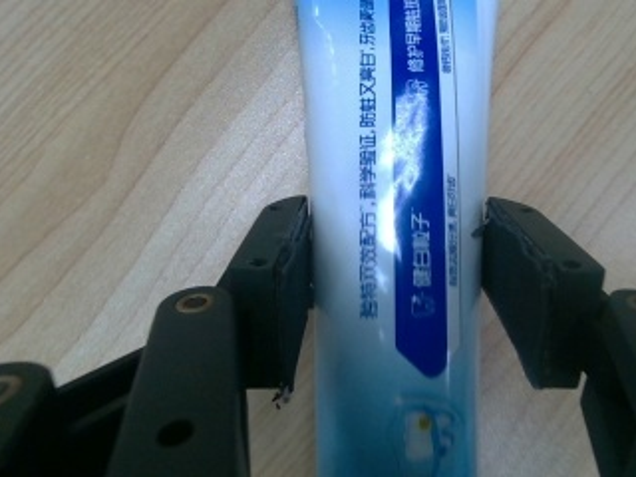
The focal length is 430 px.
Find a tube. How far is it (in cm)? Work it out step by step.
Position in the image: (396, 54)
Edge pixels: (315, 238), (477, 238)
Size in the image = 477 − 315 = 162 px
Physical size ≈ 3.6 cm
Depth = focal length × physical size / size in the image = 430 × 3.6 / 162 = 9.6 cm
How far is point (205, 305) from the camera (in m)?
0.071
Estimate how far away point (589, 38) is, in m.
0.124
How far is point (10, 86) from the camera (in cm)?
11.5
